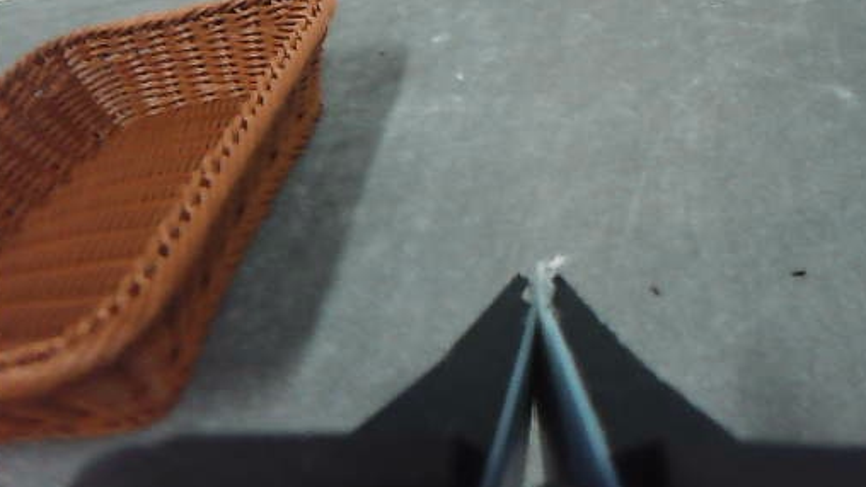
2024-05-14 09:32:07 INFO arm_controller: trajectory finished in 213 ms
Tell me the sideways offset of the basket @ (144, 179) relative to the end effector. A rough figure will do. Spell it out. -> Nine inches left.
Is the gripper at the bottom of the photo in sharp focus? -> No, the gripper looks blurry.
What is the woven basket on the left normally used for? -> It is used for holding or carrying things.
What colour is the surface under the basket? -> Grey
how much further does the gripper need to advance to be level with the basket @ (144, 179)
A rough figure will do. Spell it out. -> Eleven inches.
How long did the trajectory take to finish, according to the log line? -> 213 ms
